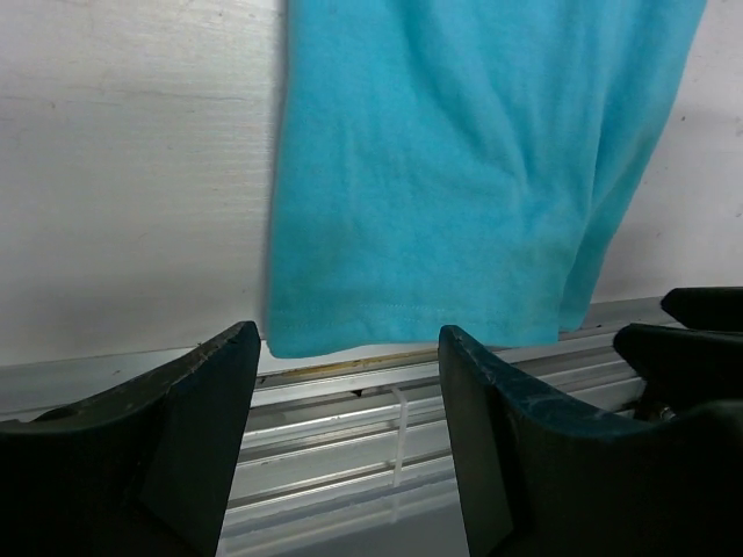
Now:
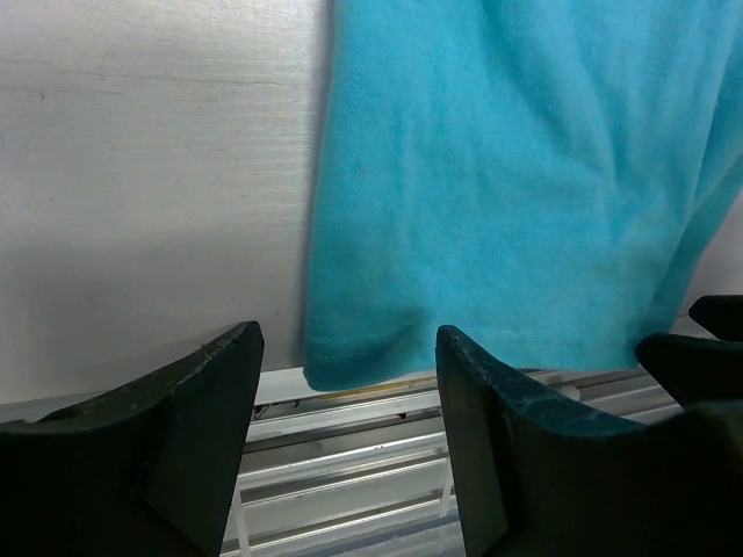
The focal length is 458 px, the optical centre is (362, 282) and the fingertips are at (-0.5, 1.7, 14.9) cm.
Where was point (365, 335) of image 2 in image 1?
[320, 312]
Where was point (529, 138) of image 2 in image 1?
[452, 147]
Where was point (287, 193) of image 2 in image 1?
[252, 188]
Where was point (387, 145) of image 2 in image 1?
[333, 150]
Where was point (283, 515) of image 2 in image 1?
[250, 481]
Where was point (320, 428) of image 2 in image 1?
[284, 402]
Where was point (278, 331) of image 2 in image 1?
[244, 307]
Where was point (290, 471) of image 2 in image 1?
[256, 438]
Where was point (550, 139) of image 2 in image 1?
[469, 148]
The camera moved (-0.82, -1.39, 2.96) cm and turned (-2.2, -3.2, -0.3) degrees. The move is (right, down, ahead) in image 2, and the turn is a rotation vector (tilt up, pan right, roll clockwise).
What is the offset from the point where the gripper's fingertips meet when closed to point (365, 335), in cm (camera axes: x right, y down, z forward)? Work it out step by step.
Same point in image 1: (320, 312)
Lens distortion: small
With the camera's turn undone = (320, 312) rotated by (2.2, 3.2, 0.3) degrees = (346, 294)
Disparity in y = 294 - 335 = -41 px
Pixels from centre = 294 - 282 = 12 px
Depth = (focal length * move down - pixels from centre * move ahead) / disparity = (458 * (-1.39) - 12 * 2.96) / (-41) = (-636.62 - 35.52) / (-41) = -672.14 / (-41) = 16.4 cm
Right of the camera = (x - centre x) * depth / focal length = (365 - 362) * 16.4 / 458 = 0.1 cm
Down from the camera = (y - centre y) * depth / focal length = (335 - 282) * 16.4 / 458 = 1.9 cm
From the fingertips = (right, down, depth) - fingertips = (0.1, 1.9, 16.4) - (-0.5, 1.7, 14.9) = (0.6, 0.2, 1.5) cm
Between the fingers? maybe
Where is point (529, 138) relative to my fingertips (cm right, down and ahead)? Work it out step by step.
Same point in image 1: (452, 147)
Lens distortion: small
With the camera's turn undone = (452, 147) rotated by (2.2, 3.2, 0.3) degrees = (481, 126)
Disparity in x = 481 - 529 = -48 px
Pixels from centre = 481 - 362 = 119 px
Depth = (focal length * move right - pixels from centre * move ahead) / disparity = (458 * (-0.82) - 119 * 2.96) / (-48) = (-375.56 - 352.24) / (-48) = -727.8 / (-48) = 15.2 cm
Right of the camera = (x - centre x) * depth / focal length = (529 - 362) * 15.2 / 458 = 5.5 cm
Down from the camera = (y - centre y) * depth / focal length = (138 - 282) * 15.2 / 458 = -4.8 cm
From the fingertips = (right, down, depth) - fingertips = (5.5, -4.8, 15.2) - (-0.5, 1.7, 14.9) = (6.0, -6.5, 0.3) cm
Between the fingers? no
